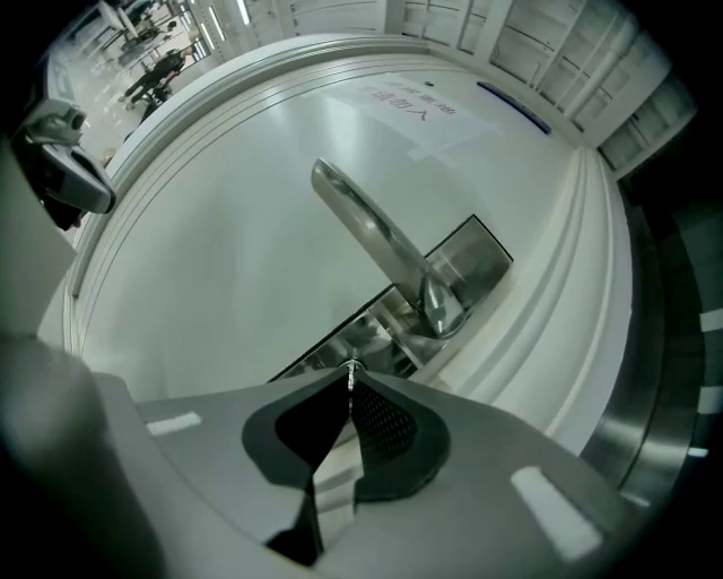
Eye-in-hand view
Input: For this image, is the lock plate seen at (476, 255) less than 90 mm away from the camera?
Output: No.
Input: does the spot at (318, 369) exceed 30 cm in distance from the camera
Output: No.
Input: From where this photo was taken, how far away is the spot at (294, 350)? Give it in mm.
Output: Approx. 142 mm.
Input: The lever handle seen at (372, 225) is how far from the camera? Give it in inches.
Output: Approx. 4 in.
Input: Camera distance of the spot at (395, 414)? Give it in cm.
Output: Approx. 6 cm.
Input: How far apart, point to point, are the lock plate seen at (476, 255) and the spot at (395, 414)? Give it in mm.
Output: Approx. 167 mm.
